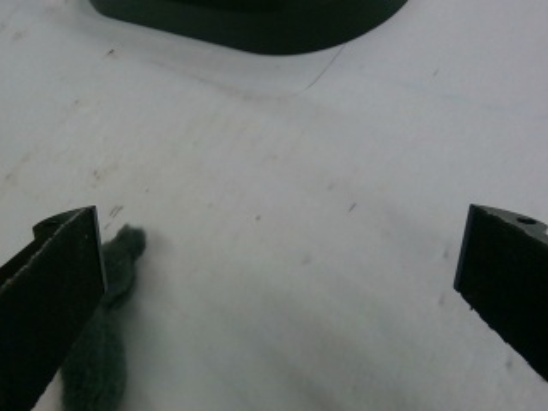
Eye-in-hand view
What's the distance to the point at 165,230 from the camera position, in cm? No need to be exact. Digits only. 19
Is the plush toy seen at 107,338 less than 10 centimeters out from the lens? no
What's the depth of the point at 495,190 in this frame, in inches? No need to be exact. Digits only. 6
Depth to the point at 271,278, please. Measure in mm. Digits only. 165
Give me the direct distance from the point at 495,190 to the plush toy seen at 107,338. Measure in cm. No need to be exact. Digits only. 18
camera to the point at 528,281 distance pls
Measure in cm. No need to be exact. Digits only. 8
